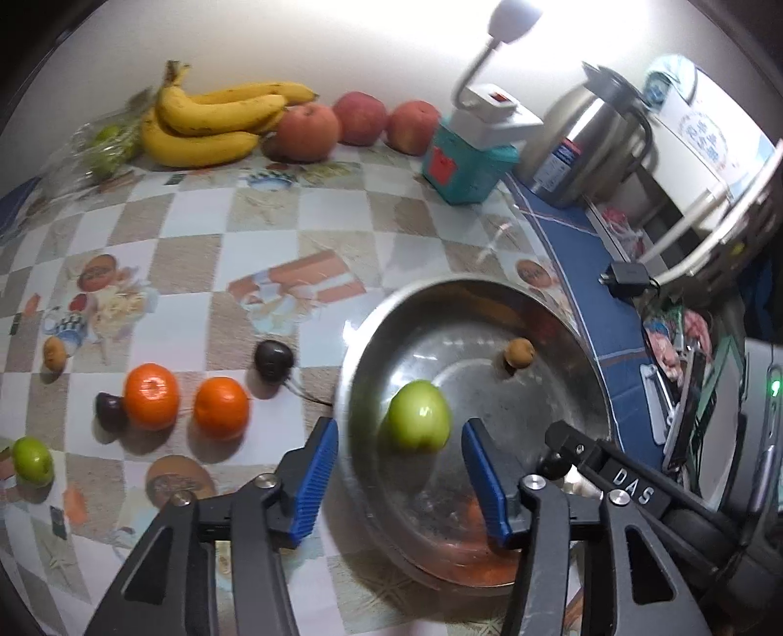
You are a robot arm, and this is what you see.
Which is the smaller object in reality, the green fruit at pixel (417, 422) or the small brown longan at pixel (520, 352)? the small brown longan
Horizontally, relative to the kettle at pixel (577, 155), is the steel bowl at pixel (447, 332) left or right in the picture? left
In camera depth, does carrying the small brown longan at pixel (520, 352) to the green fruit at pixel (417, 422) take it farther from the lens or closer to the lens? closer
To reach the green fruit at pixel (417, 422), does the kettle at pixel (577, 155) need to go left or right, judging by the image? left
To get to the green fruit at pixel (417, 422), does the kettle at pixel (577, 155) need to travel up or down in the frame? down
